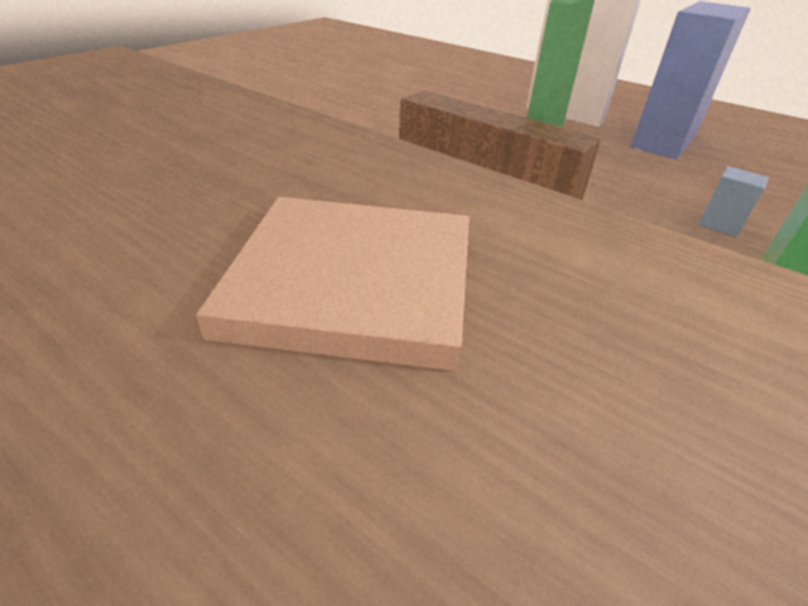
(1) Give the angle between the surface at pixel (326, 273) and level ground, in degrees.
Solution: 0
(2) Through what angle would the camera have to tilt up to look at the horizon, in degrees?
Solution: 40
